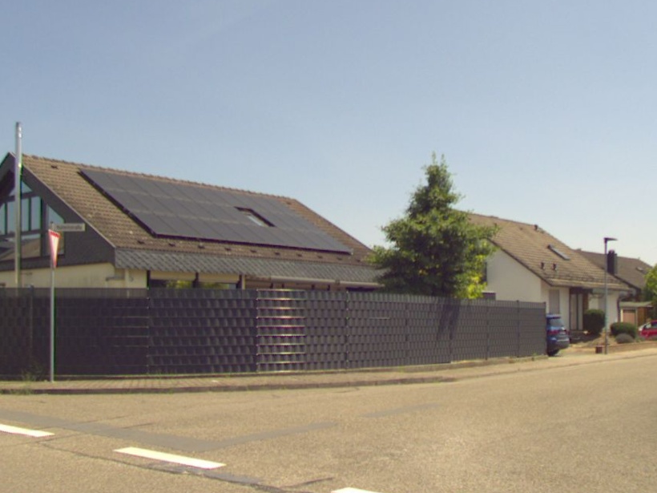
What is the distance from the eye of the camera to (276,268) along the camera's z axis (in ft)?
91.6

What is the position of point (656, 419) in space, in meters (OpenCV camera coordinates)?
(4.72, 2.42, 11.50)

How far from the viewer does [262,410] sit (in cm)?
1162

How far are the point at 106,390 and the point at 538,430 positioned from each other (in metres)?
8.45

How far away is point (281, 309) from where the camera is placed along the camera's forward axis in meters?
18.0

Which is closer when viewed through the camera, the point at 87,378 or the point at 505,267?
the point at 87,378

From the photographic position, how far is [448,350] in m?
22.7

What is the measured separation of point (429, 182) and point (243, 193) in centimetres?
1330

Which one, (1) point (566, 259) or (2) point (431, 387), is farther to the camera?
(1) point (566, 259)

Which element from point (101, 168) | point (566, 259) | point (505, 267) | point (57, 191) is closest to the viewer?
point (57, 191)

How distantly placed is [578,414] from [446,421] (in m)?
2.42

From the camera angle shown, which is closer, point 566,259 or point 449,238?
point 449,238

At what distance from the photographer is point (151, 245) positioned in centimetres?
2454

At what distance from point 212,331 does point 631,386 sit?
910 centimetres

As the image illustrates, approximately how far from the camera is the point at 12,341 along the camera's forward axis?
16.6m

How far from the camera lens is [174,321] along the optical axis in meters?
17.0

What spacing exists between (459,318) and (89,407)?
44.6 ft

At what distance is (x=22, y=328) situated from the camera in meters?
16.7

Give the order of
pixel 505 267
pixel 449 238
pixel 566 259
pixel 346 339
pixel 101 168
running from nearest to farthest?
pixel 346 339, pixel 449 238, pixel 101 168, pixel 505 267, pixel 566 259

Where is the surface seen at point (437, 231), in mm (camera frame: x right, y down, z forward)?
(3022, -412, 22449)

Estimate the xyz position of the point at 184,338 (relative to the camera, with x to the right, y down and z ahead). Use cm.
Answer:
(-308, 191, 1697)

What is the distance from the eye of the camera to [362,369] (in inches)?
762

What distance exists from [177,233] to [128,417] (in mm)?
15376
